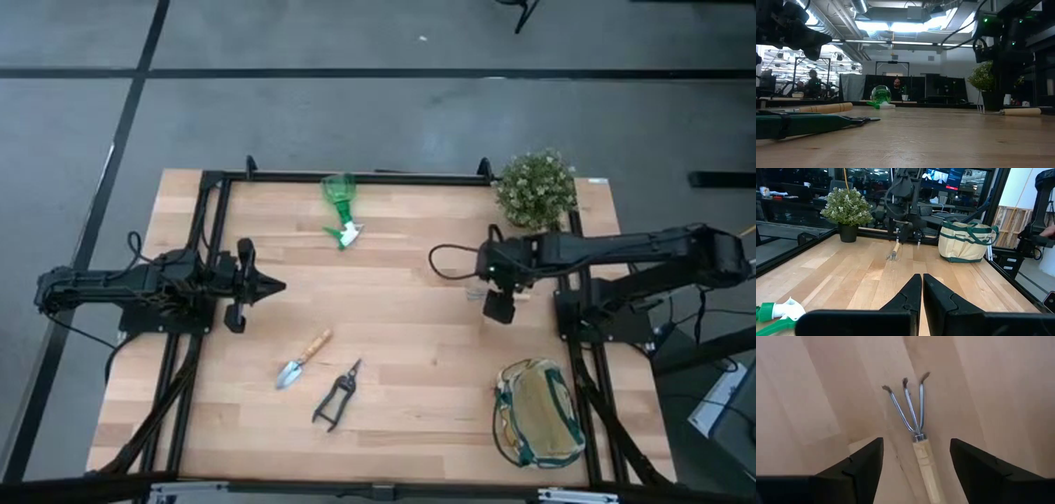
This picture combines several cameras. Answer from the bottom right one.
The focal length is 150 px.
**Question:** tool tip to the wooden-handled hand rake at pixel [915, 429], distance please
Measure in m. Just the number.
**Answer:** 0.046

